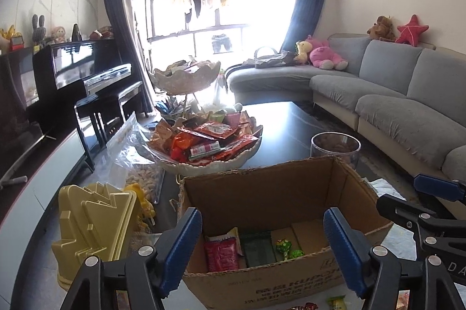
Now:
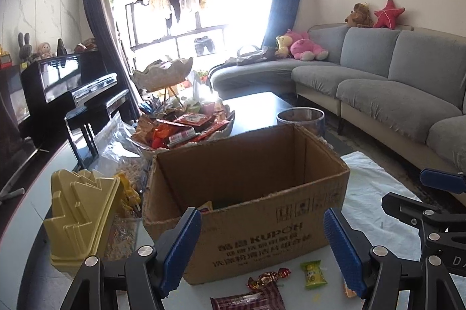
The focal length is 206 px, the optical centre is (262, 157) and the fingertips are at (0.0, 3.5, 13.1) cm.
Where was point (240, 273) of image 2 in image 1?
[266, 305]
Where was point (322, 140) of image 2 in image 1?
[367, 182]
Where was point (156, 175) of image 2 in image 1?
[185, 204]
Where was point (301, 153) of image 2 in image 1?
[338, 188]
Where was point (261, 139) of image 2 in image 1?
[300, 171]
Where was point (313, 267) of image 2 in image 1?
[339, 302]
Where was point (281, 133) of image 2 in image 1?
[321, 166]
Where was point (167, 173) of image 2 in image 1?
[193, 200]
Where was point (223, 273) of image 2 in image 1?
[250, 305]
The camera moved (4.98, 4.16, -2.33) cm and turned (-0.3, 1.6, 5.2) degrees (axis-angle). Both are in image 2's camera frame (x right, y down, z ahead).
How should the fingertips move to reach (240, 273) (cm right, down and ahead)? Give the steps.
Same point in image 1: (266, 305)
Lens distortion: too large to triangulate
Estimated depth: about 25.6 cm
Right of the camera: about -3.1 cm
Down from the camera: about 16.4 cm
Offset = (right, down, depth) - fingertips = (-3.1, 16.4, 25.6) - (0.0, 3.5, 13.1) = (-3.1, 12.9, 12.5) cm
Between the fingers? no
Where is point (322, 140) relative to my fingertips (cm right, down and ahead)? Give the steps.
Same point in image 1: (367, 182)
Lens distortion: too large to triangulate
Estimated depth: about 26.6 cm
Right of the camera: about 8.1 cm
Down from the camera: about -2.2 cm
Offset = (right, down, depth) - fingertips = (8.1, -2.2, 26.6) - (0.0, 3.5, 13.1) = (8.1, -5.7, 13.5) cm
Between the fingers? no
